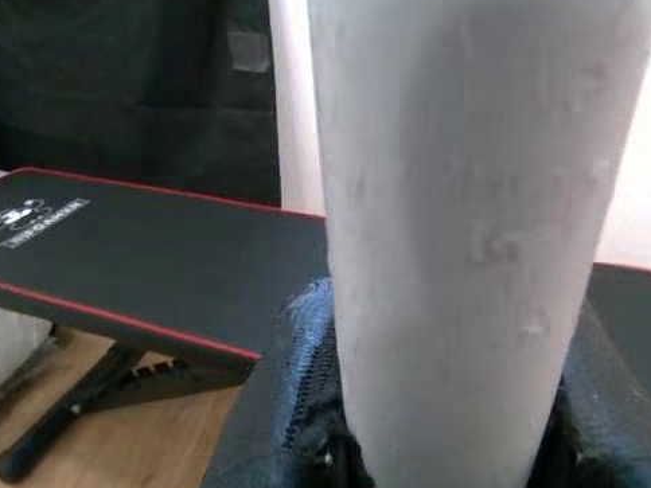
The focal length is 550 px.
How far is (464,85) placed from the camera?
4.8 centimetres

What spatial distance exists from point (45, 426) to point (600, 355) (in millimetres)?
1102

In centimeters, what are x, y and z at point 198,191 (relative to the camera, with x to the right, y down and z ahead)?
(-20.8, -8.6, 92.0)

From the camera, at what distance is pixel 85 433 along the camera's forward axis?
1.047 m

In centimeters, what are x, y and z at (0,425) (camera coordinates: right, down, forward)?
(-61.6, 34.6, 106.8)

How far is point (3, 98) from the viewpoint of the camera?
93.7cm

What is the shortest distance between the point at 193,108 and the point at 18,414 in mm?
709

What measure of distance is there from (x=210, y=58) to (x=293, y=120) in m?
0.155

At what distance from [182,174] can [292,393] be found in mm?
888

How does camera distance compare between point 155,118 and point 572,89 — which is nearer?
point 572,89

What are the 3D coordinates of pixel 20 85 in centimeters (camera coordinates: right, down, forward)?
(-49.0, -25.6, 91.6)

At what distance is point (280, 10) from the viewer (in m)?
0.807

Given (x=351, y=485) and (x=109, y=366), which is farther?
(x=109, y=366)

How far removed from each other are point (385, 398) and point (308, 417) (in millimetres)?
10

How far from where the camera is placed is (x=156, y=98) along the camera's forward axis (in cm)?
86.0

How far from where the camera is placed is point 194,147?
0.886 m

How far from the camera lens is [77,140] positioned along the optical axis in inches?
36.39

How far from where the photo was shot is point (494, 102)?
0.158 ft

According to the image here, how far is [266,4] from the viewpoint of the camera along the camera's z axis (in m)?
0.774

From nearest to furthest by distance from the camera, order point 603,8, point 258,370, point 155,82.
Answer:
1. point 603,8
2. point 258,370
3. point 155,82

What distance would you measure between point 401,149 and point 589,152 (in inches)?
0.71

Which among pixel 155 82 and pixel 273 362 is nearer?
pixel 273 362

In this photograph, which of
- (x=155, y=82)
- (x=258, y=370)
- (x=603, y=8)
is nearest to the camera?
(x=603, y=8)
